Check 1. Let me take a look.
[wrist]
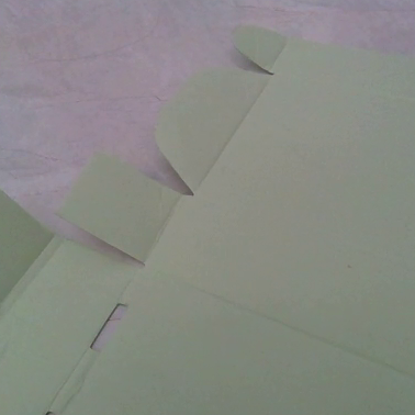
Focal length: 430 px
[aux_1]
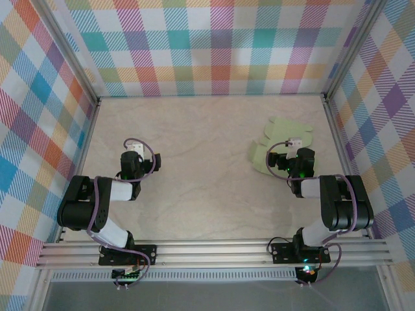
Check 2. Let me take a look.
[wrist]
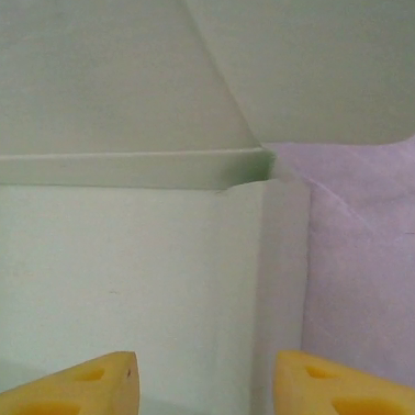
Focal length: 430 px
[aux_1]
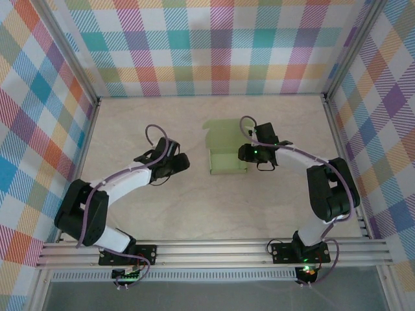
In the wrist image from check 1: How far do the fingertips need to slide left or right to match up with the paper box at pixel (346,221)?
61 millimeters right

